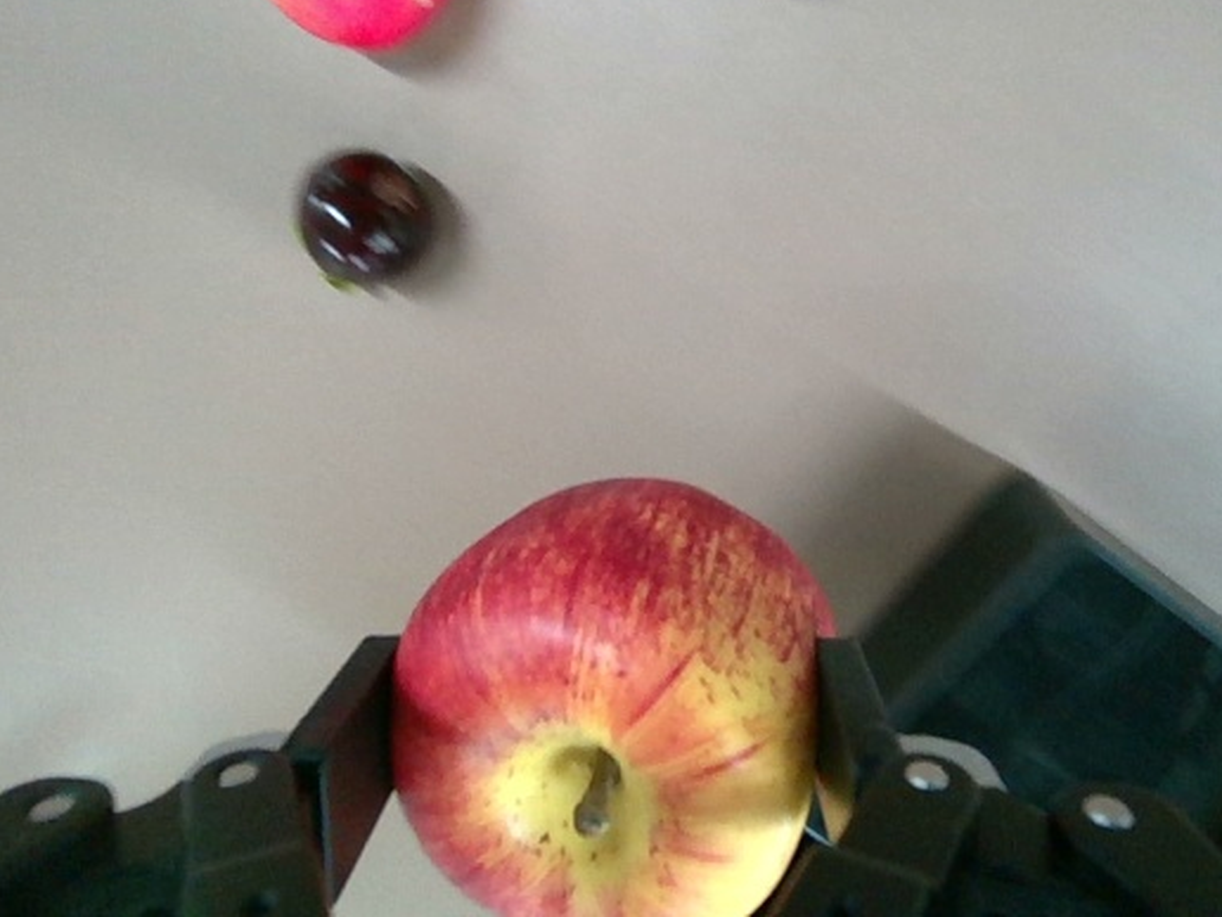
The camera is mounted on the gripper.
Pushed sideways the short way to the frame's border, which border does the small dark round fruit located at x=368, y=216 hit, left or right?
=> left
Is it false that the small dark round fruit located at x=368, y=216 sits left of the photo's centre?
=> no
